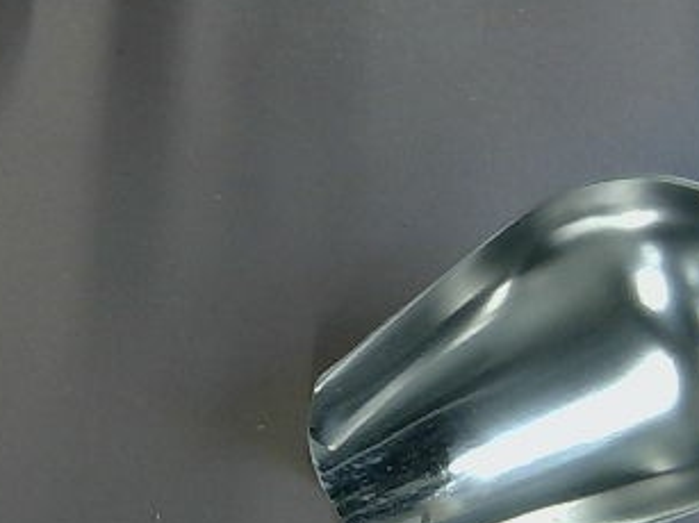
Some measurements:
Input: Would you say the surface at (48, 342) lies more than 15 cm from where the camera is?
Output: yes
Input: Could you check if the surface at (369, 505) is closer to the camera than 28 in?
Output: yes
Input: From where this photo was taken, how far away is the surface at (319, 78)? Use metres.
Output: 0.361 m
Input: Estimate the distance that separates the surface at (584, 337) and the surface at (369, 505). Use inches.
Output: 3.2 in
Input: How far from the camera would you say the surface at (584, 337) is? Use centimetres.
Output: 32.2 cm
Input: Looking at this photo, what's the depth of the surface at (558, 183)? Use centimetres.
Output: 35.9 cm
